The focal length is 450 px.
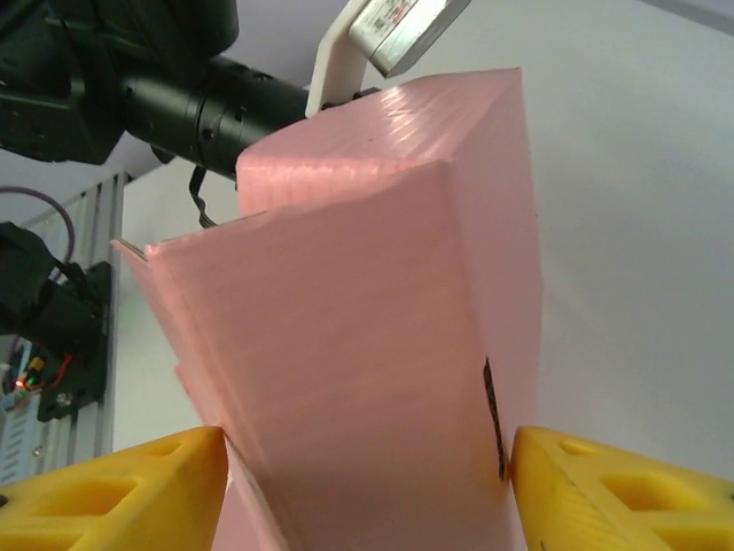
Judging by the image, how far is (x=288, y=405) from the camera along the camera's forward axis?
0.265ft

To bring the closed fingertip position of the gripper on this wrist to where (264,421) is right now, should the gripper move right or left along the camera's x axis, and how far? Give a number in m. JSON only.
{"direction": "left", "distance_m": 0.020}

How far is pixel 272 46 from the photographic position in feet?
2.128

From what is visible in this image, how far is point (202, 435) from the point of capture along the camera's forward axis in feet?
0.276

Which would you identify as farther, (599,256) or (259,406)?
(599,256)

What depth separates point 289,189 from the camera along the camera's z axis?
83 millimetres

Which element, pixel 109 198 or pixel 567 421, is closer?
pixel 567 421

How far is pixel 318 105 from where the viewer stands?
192mm

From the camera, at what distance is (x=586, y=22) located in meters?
0.524

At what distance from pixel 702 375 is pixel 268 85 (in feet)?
0.991

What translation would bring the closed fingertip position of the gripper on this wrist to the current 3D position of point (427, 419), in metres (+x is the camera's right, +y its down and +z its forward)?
(0.010, -0.008, -0.008)

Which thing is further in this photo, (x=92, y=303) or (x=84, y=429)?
(x=92, y=303)

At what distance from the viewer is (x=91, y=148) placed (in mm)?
224

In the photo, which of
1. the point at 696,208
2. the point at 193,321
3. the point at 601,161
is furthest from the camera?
the point at 601,161

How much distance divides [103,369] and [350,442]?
46.0 cm

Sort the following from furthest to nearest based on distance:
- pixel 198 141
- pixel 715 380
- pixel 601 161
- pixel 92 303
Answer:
pixel 92 303, pixel 601 161, pixel 715 380, pixel 198 141

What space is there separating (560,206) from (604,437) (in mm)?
196

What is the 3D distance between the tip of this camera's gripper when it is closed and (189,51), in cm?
19.1

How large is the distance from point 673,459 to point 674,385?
0.150ft

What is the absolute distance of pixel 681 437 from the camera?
0.847 feet

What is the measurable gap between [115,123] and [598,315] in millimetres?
327

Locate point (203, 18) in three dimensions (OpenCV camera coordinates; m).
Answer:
(-0.072, -0.112, 0.194)

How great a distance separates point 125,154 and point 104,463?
2.403 feet

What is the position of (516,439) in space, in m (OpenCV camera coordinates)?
(0.030, 0.034, 0.092)

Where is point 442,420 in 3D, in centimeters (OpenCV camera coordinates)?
(1.4, 2.8, 8.6)

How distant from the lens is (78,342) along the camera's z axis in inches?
18.78

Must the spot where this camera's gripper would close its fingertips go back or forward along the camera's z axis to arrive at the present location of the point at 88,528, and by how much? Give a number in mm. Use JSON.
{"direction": "back", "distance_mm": 36}
